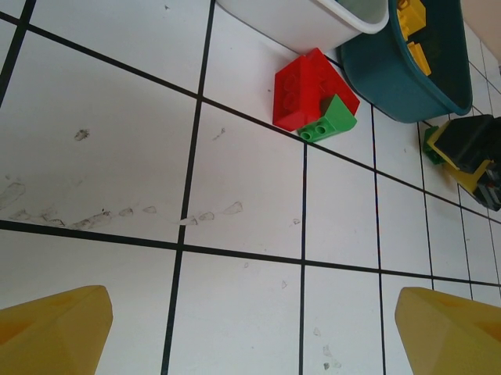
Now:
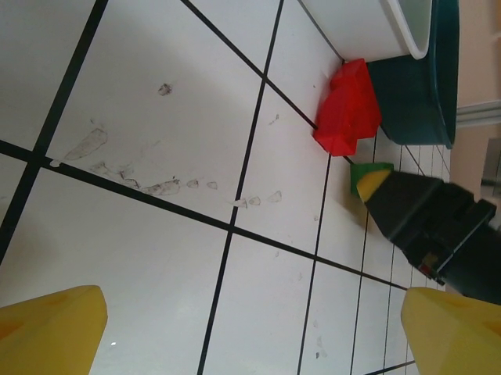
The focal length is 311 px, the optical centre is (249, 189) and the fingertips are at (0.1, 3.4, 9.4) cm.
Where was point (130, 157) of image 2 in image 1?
[51, 200]
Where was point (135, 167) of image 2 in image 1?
[58, 208]
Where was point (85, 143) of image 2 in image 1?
[3, 197]
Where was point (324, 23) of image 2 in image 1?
[264, 27]
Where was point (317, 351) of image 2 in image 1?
[325, 362]
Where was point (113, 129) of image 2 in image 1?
[30, 180]
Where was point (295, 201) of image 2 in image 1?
[263, 208]
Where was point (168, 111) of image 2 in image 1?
[88, 153]
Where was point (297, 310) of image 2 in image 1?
[286, 319]
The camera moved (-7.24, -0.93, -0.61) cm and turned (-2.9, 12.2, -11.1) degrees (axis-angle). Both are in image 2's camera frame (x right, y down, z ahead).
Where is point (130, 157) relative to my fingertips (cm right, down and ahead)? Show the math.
Match in image 1: (51, 200)
Lens distortion: small
Without the rotation = (51, 200) rotated by (2.9, -12.2, 11.1) degrees = (-55, 132)
Shift in x = -55 - 130 = -185 px
Pixels from centre = -55 - 249 = -304 px
Depth = (focal length * move right - pixels from centre * move ahead) / shift = (311 * (-7.24) - (-304) * (-0.61)) / (-185) = (-2251.64 - 185.44) / (-185) = -2437.08 / (-185) = 13.2 cm
Right of the camera = (x - centre x) * depth / focal length = (130 - 249) * 13.2 / 311 = -5.1 cm
Down from the camera = (y - centre y) * depth / focal length = (157 - 189) * 13.2 / 311 = -1.4 cm
From the fingertips = (right, down, depth) - fingertips = (-5.1, -1.4, 13.2) - (0.1, 3.4, 9.4) = (-5.2, -4.8, 3.8) cm
Is that point where the fingertips would close? no
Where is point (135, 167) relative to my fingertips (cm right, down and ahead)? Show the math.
Match in image 1: (58, 208)
Lens distortion: small
Without the rotation = (58, 208) rotated by (2.9, -12.2, 11.1) degrees = (-47, 143)
Shift in x = -47 - 135 = -182 px
Pixels from centre = -47 - 249 = -296 px
Depth = (focal length * move right - pixels from centre * move ahead) / shift = (311 * (-7.24) - (-296) * (-0.61)) / (-182) = (-2251.64 - 180.56) / (-182) = -2432.2 / (-182) = 13.4 cm
Right of the camera = (x - centre x) * depth / focal length = (135 - 249) * 13.4 / 311 = -4.9 cm
Down from the camera = (y - centre y) * depth / focal length = (167 - 189) * 13.4 / 311 = -0.9 cm
From the fingertips = (right, down, depth) - fingertips = (-4.9, -0.9, 13.4) - (0.1, 3.4, 9.4) = (-5.0, -4.3, 4.0) cm
Is that point where the fingertips would close? no
